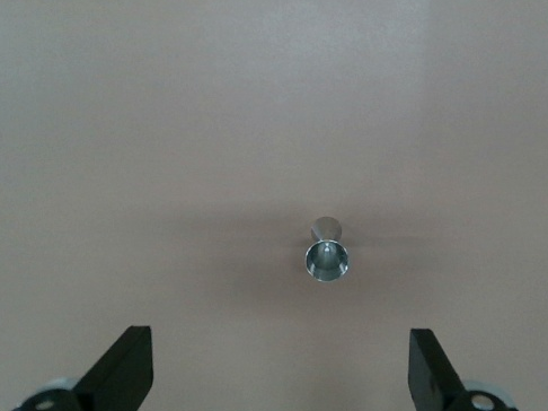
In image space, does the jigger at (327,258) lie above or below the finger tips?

Above.

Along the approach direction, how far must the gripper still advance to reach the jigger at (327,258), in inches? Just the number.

13

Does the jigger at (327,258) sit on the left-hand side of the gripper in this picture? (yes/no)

No.

